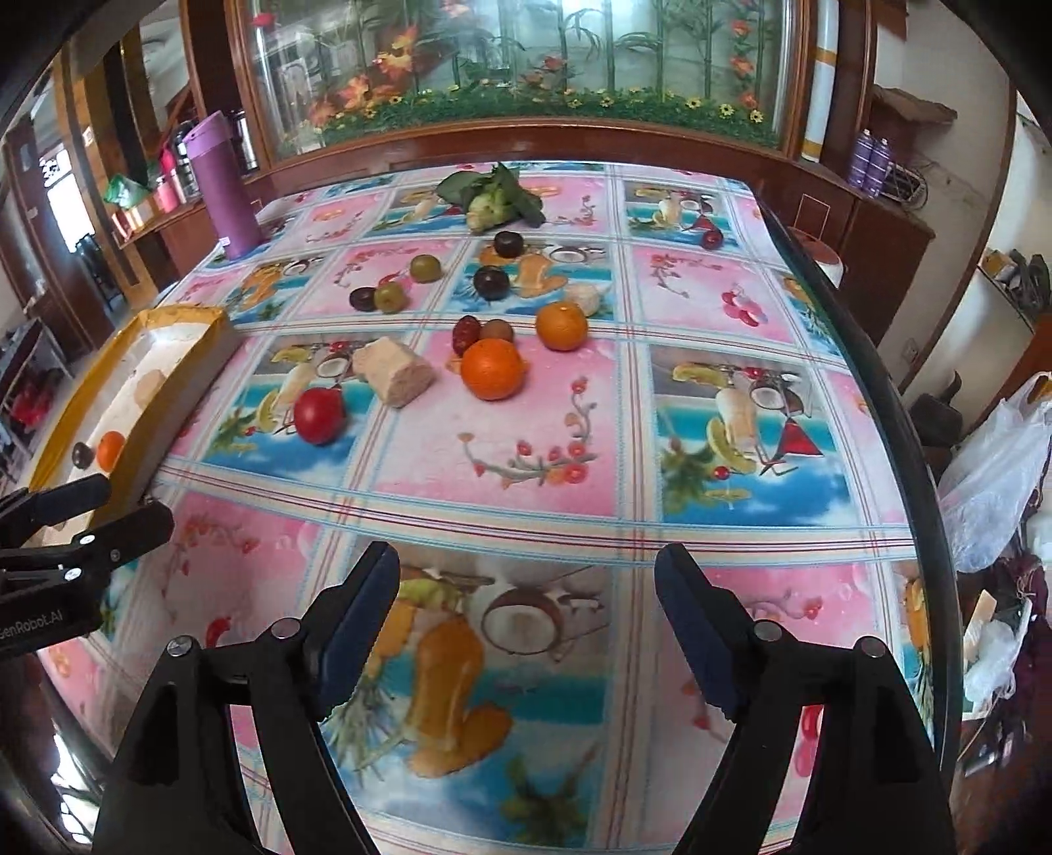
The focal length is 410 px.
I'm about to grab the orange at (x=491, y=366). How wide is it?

3.3 cm

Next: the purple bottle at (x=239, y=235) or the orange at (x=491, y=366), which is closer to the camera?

The orange

